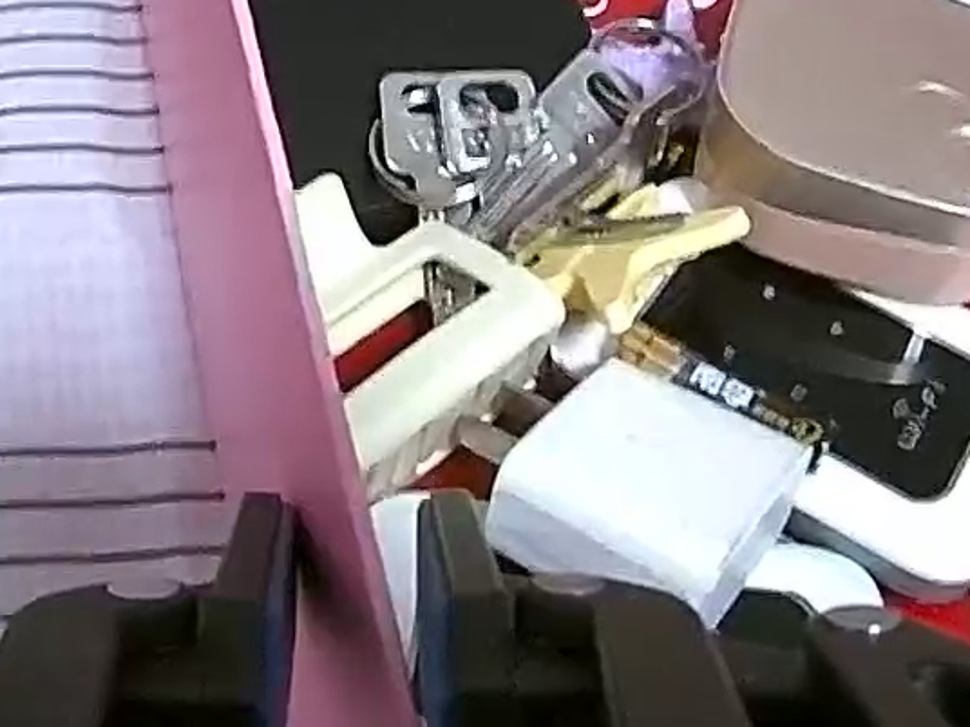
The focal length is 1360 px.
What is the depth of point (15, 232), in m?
0.278
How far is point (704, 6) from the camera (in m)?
0.315
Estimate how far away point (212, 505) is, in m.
0.243
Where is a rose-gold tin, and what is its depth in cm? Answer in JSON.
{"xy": [880, 129], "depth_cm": 24.8}
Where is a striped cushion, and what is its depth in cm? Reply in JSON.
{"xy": [38, 183], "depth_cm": 28.5}
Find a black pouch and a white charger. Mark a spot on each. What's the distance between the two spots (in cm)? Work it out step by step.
Black pouch: at (418, 2), depth ≈ 28.3 cm
White charger: at (645, 490), depth ≈ 21.0 cm
Difference in the image plane ≈ 9.4 cm
Depth difference = 28.3 - 21.0 = 7.3 cm
Straight-line distance = sqrt(difference in the image plane^2 + depth difference^2) = sqrt(9.4^2 + 7.3^2) = 11.9 cm
